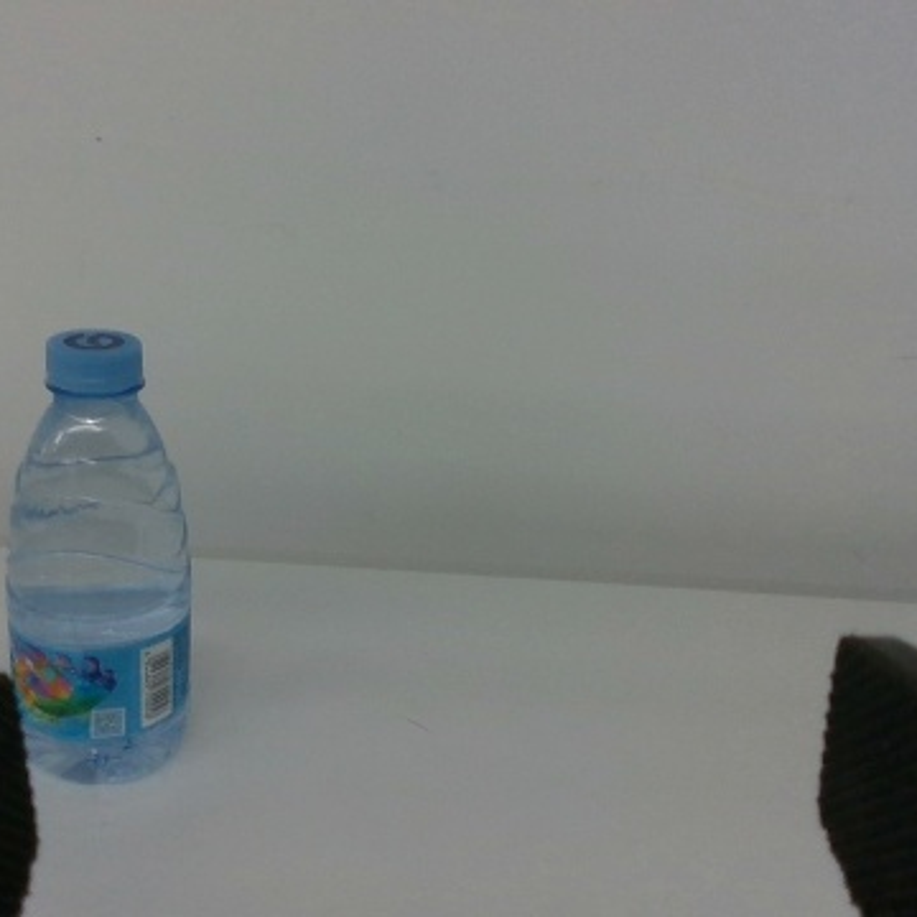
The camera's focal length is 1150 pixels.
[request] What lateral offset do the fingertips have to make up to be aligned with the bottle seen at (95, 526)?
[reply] left 11.1cm
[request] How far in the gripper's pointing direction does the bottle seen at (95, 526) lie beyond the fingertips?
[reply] 28.1cm
